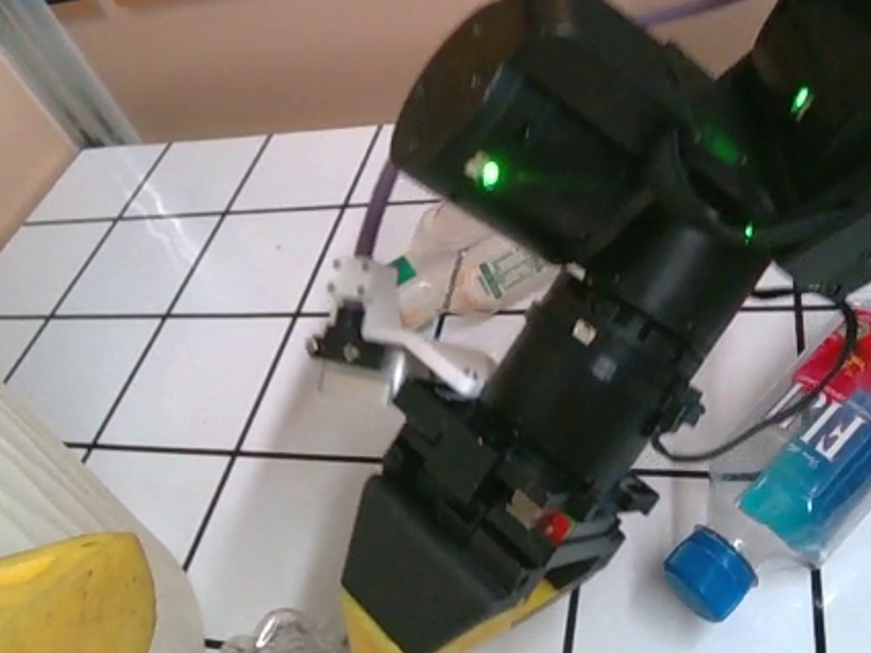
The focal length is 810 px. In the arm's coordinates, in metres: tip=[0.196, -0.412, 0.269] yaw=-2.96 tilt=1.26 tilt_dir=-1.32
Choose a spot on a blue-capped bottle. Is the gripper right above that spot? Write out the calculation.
Blue-capped bottle: pixel (826, 461)
Where the gripper would land: below the image
Gap right in the image ≈ 0.077 m
Gap up in the image ≈ 0.133 m
Image right, in the arm's axes = (cos(yaw), sin(yaw)) = (cos(-2.96), sin(-2.96)) = (-0.984, -0.181)
Image up, in the arm's axes = (-sin(yaw), cos(yaw)) = (0.181, -0.984)
Move = gap right × image right + gap up × image up = 0.077 × (-0.984, -0.181) + 0.133 × (0.181, -0.984) = (-0.052, -0.145) m
New position = tip + move = (0.196, -0.412) + (-0.052, -0.145) = (0.144, -0.557) m
Length of the move = √((-0.052)² + (-0.145)²) = 0.154 m
Lined up (within 0.02 m)? 0.154 ≥ 0.02, so no
